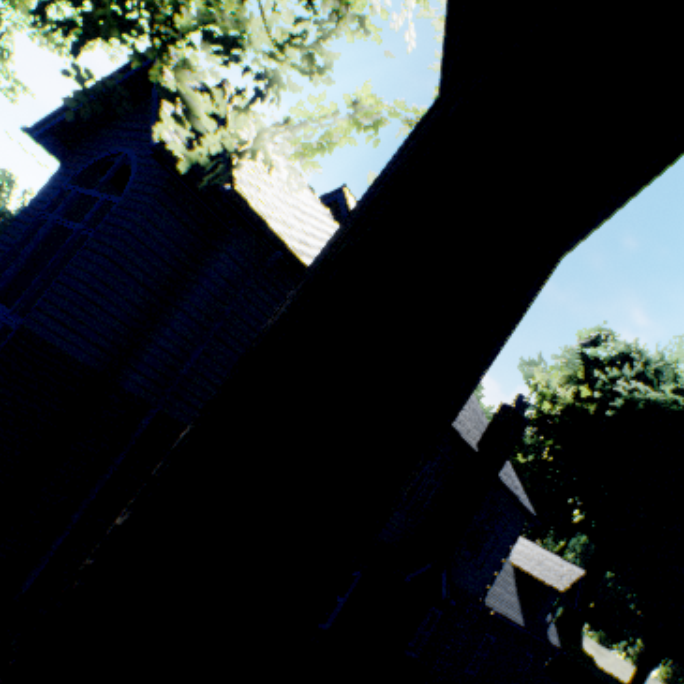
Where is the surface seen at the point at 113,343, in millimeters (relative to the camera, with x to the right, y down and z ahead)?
(-3502, 84, 9908)

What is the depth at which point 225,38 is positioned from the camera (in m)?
3.74

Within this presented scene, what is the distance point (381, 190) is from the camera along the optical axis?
1.19 meters

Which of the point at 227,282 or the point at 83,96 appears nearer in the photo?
the point at 83,96

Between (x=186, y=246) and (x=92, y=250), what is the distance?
4.43 feet

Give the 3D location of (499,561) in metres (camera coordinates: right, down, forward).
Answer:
(5.46, 7.63, 19.66)

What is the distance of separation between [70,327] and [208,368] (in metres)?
2.11

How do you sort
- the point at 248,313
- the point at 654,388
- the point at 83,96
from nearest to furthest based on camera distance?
the point at 83,96 < the point at 248,313 < the point at 654,388

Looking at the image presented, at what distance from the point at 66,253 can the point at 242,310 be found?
112 inches

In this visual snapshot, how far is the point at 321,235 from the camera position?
1292 centimetres

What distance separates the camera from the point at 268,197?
11.0m

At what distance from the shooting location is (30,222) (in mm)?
12000

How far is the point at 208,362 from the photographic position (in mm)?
10434

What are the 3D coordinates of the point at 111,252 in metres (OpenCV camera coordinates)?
(-3.35, -1.27, 9.59)

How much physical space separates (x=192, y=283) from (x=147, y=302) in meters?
0.75

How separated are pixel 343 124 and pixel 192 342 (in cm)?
725

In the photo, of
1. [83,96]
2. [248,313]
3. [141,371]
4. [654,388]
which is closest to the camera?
[83,96]

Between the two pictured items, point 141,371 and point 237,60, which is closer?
point 237,60

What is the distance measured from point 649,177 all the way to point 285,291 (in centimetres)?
1005

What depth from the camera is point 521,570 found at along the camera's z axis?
82.1 feet

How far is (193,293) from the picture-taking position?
9.97 metres

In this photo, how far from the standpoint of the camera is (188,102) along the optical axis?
2.62 m
